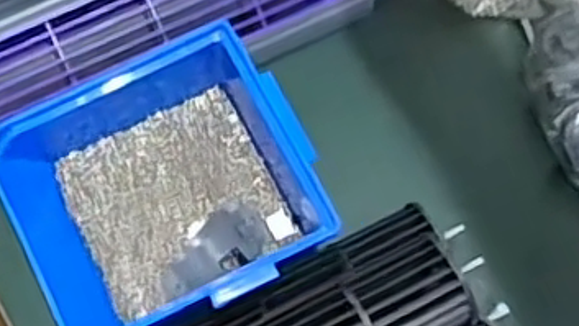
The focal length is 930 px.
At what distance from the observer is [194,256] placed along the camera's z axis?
438 mm

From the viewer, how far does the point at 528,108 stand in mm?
497

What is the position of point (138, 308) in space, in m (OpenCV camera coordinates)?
(-0.071, 0.069, 0.438)

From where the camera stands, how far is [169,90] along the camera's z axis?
1.555 ft

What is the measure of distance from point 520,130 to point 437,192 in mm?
55

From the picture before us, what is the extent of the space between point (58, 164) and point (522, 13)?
25.7cm

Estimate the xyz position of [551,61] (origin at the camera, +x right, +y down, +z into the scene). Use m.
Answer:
(0.134, -0.052, 0.476)

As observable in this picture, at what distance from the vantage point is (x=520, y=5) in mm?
501

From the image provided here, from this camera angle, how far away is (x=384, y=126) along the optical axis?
50.8cm

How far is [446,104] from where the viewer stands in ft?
1.652

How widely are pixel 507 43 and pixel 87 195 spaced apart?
24.0 cm

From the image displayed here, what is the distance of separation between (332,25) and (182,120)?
0.097 m

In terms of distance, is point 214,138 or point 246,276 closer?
point 246,276

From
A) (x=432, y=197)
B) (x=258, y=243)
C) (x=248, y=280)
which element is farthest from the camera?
(x=432, y=197)

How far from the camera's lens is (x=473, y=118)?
1.638ft

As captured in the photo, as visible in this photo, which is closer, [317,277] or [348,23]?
[317,277]

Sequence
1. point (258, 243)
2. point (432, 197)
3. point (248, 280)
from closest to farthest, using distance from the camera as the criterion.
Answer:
point (248, 280), point (258, 243), point (432, 197)

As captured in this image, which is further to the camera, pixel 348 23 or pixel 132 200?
pixel 348 23

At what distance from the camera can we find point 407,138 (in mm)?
503

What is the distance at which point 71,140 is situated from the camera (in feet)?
1.514

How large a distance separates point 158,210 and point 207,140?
4.4 cm

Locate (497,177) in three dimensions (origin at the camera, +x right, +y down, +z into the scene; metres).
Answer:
(0.109, 0.008, 0.489)

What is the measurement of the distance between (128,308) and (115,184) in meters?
0.062
